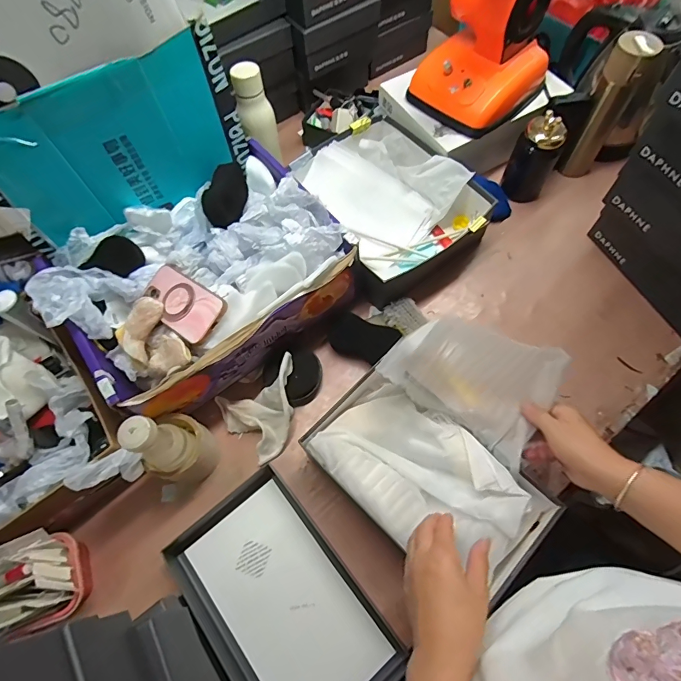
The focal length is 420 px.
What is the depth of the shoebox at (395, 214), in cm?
76.5
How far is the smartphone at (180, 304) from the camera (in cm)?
59.2
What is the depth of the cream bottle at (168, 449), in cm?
55.4
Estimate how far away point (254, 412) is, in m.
0.618
